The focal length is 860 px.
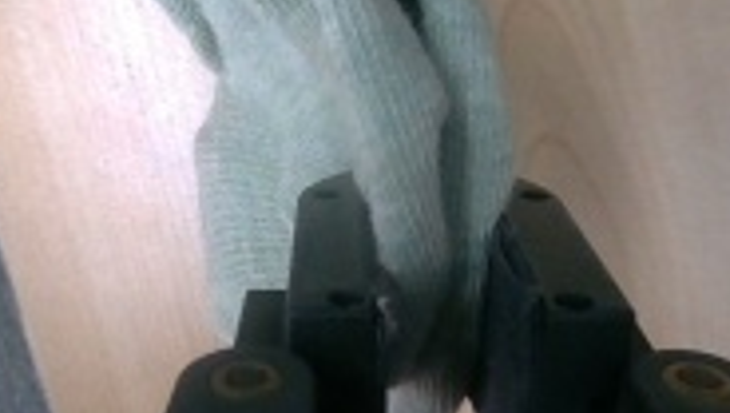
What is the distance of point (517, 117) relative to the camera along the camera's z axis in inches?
7.22

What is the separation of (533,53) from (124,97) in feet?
0.288

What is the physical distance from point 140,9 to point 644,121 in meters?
0.109

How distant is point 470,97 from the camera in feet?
0.346

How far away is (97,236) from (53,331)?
0.027 m

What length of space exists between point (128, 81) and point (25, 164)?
0.031m

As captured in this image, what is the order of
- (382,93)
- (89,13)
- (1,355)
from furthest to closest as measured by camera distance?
(1,355) → (89,13) → (382,93)

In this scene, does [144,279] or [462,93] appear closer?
[462,93]

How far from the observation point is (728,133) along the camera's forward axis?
0.182 m

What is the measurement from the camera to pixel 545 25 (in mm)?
178

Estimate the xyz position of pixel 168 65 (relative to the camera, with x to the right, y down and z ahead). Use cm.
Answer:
(-4.2, -3.0, 18.4)

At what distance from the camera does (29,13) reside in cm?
18.2

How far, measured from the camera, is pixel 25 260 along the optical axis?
0.197 metres

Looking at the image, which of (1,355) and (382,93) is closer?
(382,93)

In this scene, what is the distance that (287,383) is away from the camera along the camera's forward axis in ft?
0.239

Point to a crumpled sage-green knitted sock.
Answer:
[331, 69]

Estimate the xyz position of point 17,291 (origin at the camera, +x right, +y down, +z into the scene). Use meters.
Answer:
(-0.082, 0.020, 0.200)

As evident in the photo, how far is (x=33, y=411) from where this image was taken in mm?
902
